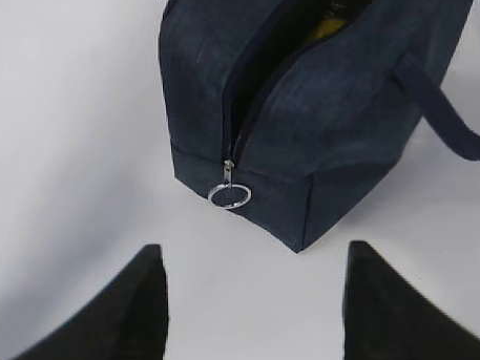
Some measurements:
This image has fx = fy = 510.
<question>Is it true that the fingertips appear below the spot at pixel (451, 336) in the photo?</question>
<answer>No.</answer>
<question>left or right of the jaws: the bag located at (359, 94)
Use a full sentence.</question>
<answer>From the hand's current position, the bag located at (359, 94) is to the right.</answer>
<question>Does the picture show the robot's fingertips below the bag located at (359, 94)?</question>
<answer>Yes.</answer>
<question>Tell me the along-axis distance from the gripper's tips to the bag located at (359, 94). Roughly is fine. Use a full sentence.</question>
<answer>Counting only the direction the gripper points, the bag located at (359, 94) is ahead of the jaw tips by 16 cm.</answer>
